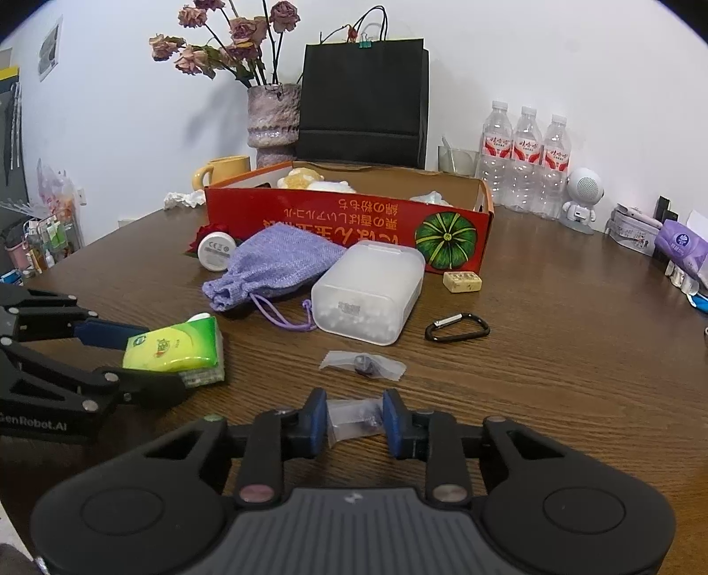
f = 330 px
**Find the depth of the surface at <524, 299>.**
About 289 mm from the camera.

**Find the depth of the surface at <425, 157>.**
About 622 mm from the camera.

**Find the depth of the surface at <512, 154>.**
About 542 mm from the camera.

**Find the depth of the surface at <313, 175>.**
About 482 mm from the camera.

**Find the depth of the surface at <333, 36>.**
About 523 mm from the camera.

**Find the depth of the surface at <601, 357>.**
About 216 mm from the camera.

